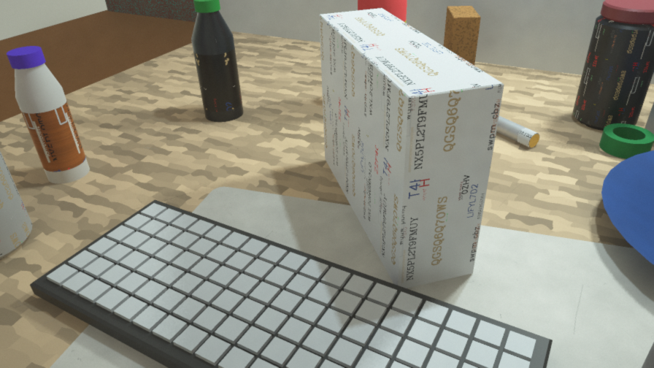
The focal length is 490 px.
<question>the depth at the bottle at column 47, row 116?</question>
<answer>approximately 49.2 centimeters</answer>
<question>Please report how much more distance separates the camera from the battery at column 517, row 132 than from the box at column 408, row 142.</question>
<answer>approximately 25.5 centimeters</answer>
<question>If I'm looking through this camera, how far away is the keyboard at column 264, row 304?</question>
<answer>approximately 35.2 centimeters</answer>
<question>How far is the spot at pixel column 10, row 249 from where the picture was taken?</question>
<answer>approximately 42.7 centimeters</answer>
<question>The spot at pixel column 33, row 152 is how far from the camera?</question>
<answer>approximately 59.5 centimeters</answer>
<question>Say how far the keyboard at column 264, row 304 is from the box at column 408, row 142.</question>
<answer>approximately 15.3 centimeters</answer>
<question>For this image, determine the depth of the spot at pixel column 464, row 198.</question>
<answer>approximately 34.7 centimeters</answer>
